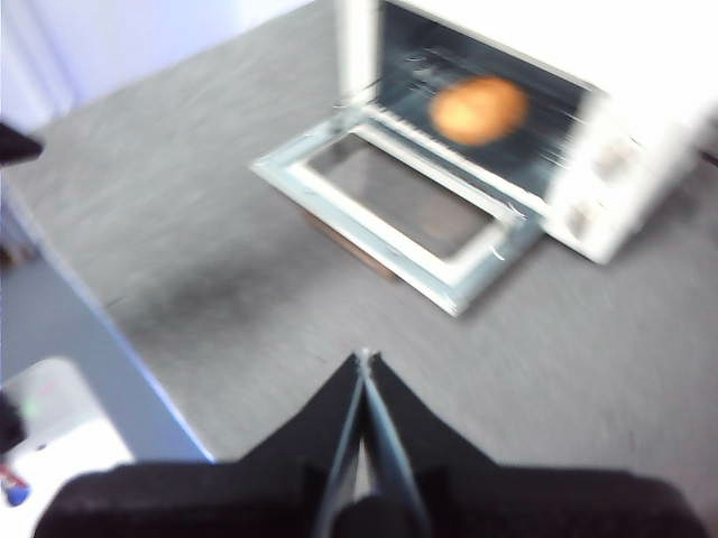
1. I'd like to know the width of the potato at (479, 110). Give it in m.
0.068 m
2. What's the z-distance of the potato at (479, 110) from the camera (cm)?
50.1 cm
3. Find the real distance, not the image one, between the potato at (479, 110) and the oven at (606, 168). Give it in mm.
138 mm
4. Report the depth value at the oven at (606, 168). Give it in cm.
42.6 cm
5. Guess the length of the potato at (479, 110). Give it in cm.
9.5 cm
